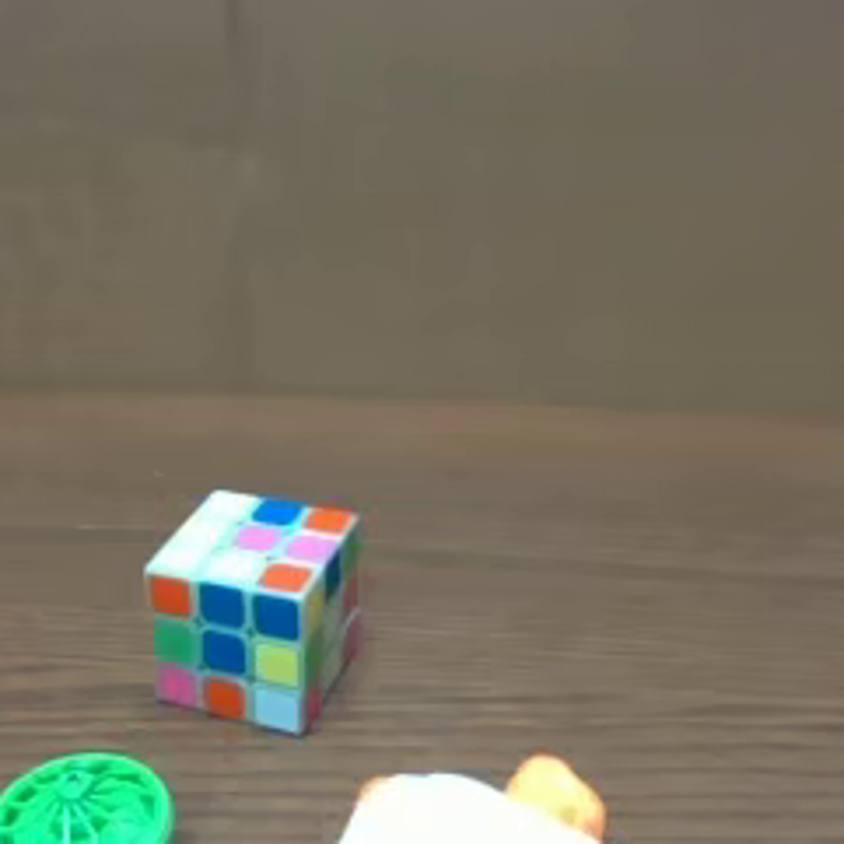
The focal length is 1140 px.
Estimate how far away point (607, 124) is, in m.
0.564
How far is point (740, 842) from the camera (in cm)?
34.2
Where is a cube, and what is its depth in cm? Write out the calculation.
Position in the image: (257, 569)
Edge pixels: (237, 718), (268, 500)
Size in pixels = √((268 - 237)² + (718 - 500)²) = 220 px
Real size ≈ 7.6 cm
Depth = focal length × real size / size in pixels = 1140 × 7.6 / 220 = 39.4 cm
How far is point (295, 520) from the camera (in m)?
0.402
